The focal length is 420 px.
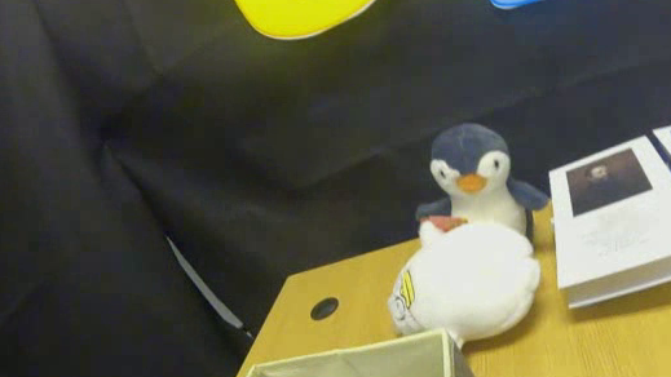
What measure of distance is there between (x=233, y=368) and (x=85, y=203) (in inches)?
23.35

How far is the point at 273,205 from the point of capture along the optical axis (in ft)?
2.918

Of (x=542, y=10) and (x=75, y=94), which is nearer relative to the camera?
(x=542, y=10)

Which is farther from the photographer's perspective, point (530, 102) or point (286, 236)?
point (286, 236)

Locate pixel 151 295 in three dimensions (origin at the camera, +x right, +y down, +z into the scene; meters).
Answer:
(-0.430, 0.262, 0.886)

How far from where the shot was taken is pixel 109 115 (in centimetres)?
88.9

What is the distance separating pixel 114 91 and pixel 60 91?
6.22 inches

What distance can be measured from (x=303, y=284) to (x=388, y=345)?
0.543 m

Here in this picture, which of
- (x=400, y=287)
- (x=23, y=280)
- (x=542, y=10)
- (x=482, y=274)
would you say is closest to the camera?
(x=482, y=274)

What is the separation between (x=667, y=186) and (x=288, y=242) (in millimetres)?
739

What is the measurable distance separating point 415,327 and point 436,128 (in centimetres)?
42.1

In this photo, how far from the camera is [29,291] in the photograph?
2.158 ft

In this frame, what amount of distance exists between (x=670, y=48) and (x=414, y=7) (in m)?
0.442

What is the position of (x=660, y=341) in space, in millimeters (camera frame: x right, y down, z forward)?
(313, 157, 296)

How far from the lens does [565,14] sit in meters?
0.567

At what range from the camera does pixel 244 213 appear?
3.004ft

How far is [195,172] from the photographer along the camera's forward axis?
0.900 m

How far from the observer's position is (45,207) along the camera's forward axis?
0.750m

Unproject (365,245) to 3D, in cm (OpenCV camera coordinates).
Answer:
(6.2, 13.7, 87.9)

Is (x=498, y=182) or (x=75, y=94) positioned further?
(x=75, y=94)

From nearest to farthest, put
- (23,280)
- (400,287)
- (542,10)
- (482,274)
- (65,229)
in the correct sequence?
(482,274) → (400,287) → (542,10) → (23,280) → (65,229)

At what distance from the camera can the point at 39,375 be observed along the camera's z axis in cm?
59.8

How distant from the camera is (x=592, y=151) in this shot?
656 millimetres
